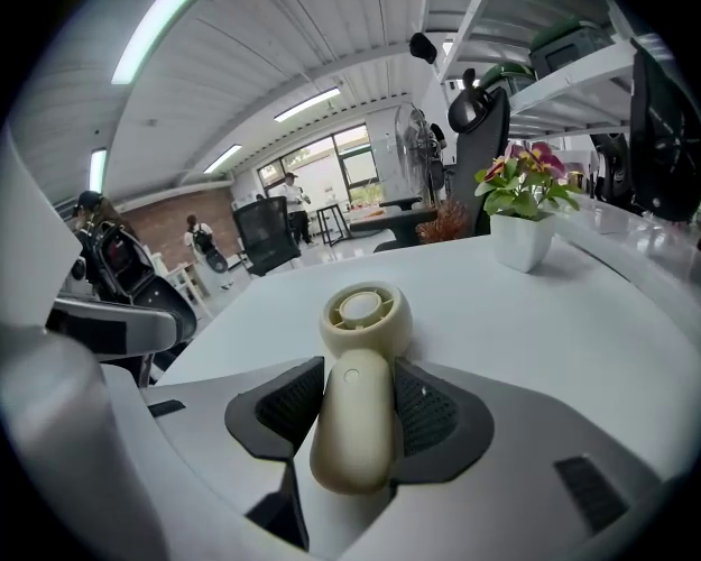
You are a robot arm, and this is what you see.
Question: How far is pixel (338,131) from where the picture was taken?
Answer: 3.3 m.

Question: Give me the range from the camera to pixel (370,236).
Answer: 3.0 m.

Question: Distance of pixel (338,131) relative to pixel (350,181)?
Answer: 1.3 m.

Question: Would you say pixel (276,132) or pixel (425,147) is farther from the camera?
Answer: Pixel (276,132).

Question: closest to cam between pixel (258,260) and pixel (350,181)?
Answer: Pixel (258,260).

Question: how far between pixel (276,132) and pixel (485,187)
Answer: 4.7 m.

